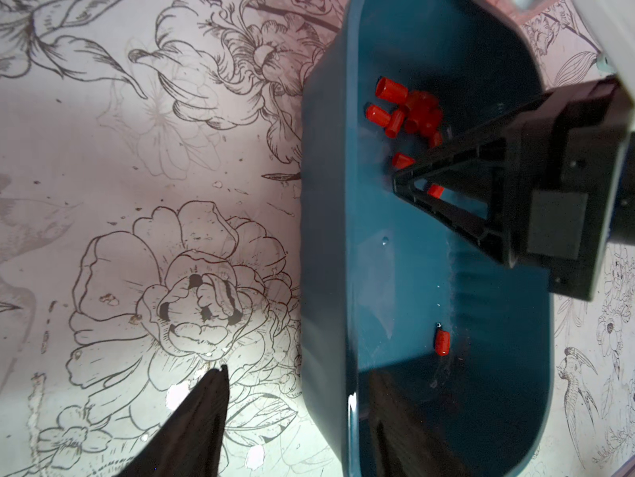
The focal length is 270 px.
Find which of the surface at (x=14, y=245) and the surface at (x=283, y=177) lies farther from the camera.
The surface at (x=283, y=177)
Tell me the distance from the viewpoint to the surface at (x=38, y=360). Give it in centimetres.
Around 10 cm
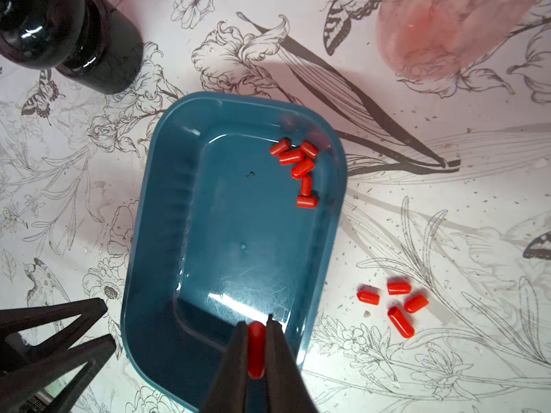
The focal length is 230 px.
Find which of the surface at (x=228, y=301) and the surface at (x=391, y=158) lies farther from the camera.
The surface at (x=228, y=301)
Tell me the distance from the viewpoint to the surface at (x=524, y=105). Give it in centimetres.
Around 19 cm
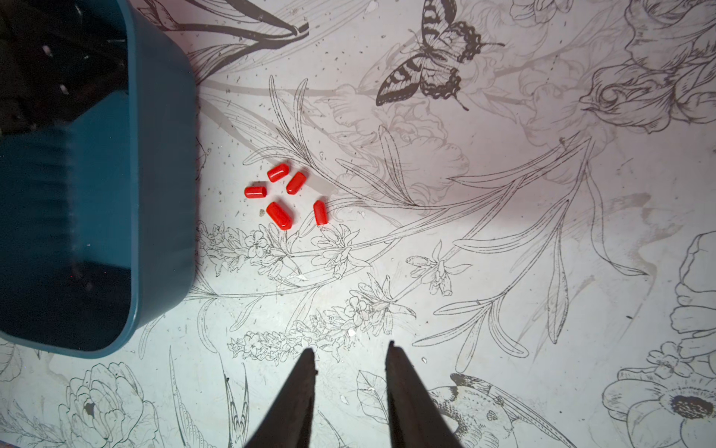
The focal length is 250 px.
Find which of the surface at (x=530, y=91) and the surface at (x=118, y=135) lies farther from the camera.
The surface at (x=118, y=135)
Tell me the distance from the viewpoint to the surface at (x=435, y=224). Give it in centimetres.
Around 19 cm
